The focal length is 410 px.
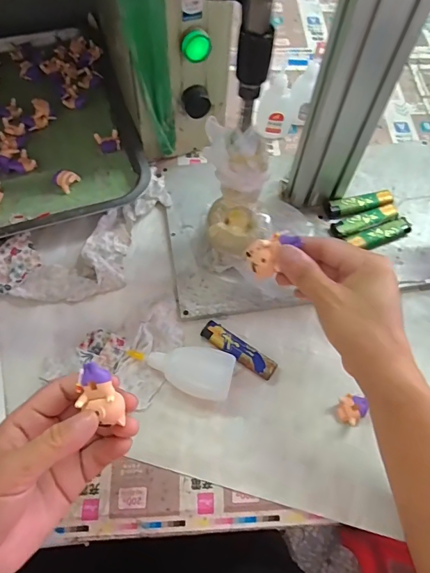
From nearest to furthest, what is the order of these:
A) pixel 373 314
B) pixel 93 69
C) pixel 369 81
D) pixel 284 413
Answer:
pixel 373 314 < pixel 369 81 < pixel 284 413 < pixel 93 69

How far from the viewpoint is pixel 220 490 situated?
348 millimetres

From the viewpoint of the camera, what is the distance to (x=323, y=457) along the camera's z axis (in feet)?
1.186

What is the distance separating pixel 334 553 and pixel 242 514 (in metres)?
0.730

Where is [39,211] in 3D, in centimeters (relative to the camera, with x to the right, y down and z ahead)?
(-19.2, -8.2, 44.4)

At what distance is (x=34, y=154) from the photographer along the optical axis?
0.486 m

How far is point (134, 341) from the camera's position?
0.399 m

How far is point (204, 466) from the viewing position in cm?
35.6

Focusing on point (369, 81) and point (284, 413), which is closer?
point (369, 81)

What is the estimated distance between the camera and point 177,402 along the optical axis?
37.8 cm

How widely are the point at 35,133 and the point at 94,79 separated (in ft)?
0.369

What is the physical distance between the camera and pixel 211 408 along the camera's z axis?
37.6 cm

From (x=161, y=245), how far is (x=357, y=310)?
243mm

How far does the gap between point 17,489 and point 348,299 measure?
0.243 m

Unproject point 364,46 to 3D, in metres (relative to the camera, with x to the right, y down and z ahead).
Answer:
(0.115, -0.184, 0.311)

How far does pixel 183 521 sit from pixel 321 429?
0.474ft

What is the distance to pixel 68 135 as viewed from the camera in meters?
0.503

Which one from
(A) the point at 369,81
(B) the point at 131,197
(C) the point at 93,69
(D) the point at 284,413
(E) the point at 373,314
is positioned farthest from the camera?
(C) the point at 93,69

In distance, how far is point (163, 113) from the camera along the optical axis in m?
0.448

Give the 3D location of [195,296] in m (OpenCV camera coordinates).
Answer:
(-0.020, 0.010, 0.420)

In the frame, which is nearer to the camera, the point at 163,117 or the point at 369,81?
the point at 369,81

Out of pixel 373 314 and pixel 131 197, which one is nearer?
pixel 373 314

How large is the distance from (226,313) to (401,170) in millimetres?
299
